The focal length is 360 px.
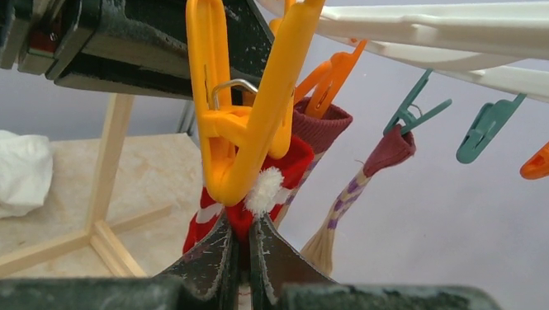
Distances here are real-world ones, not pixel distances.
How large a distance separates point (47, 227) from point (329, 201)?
0.44 metres

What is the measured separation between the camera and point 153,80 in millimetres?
132

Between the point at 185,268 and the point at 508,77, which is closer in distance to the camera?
the point at 185,268

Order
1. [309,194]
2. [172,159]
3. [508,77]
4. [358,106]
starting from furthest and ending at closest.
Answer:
[172,159]
[309,194]
[358,106]
[508,77]

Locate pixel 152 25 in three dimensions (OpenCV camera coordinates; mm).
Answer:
(-34, -36, 98)

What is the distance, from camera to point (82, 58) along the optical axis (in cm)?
11.2

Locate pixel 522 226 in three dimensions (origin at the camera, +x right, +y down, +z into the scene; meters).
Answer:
(0.306, 0.089, 0.453)

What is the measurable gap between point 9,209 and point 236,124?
498mm

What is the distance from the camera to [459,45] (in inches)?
5.88

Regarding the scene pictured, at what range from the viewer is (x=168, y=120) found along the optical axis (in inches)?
32.57

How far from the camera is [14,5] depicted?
85 millimetres

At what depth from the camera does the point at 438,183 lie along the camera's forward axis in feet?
1.68

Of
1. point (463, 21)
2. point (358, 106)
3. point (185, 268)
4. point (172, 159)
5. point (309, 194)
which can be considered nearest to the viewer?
point (185, 268)

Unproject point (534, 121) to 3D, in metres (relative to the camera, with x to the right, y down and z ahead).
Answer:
(0.311, -0.040, 0.441)

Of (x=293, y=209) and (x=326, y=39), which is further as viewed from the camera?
(x=293, y=209)

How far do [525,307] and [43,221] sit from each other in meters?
0.65

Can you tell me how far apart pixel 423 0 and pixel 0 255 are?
0.66m

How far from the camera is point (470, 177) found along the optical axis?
19.13 inches

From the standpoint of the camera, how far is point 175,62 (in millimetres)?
111

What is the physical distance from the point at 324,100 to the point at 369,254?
393mm

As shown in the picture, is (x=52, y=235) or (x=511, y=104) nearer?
(x=511, y=104)

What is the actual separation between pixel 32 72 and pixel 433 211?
52.0 cm

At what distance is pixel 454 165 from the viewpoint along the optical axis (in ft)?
1.64
